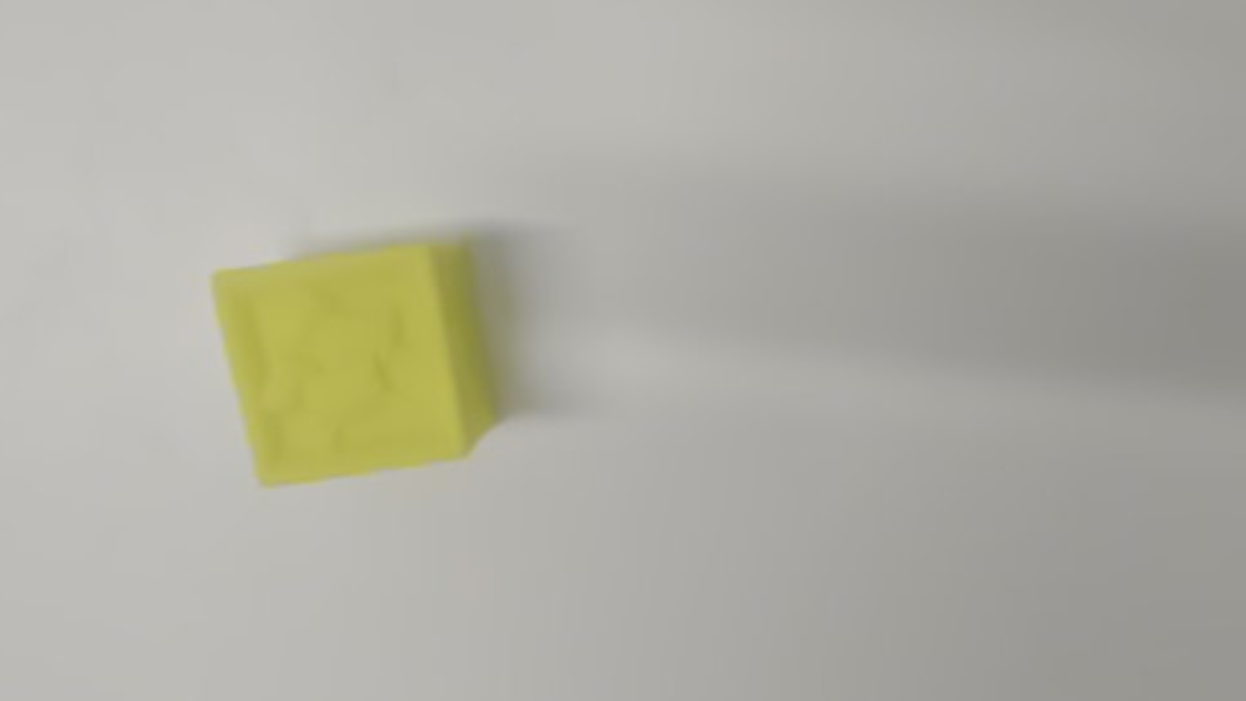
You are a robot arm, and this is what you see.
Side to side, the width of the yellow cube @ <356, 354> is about 0.06 metres.
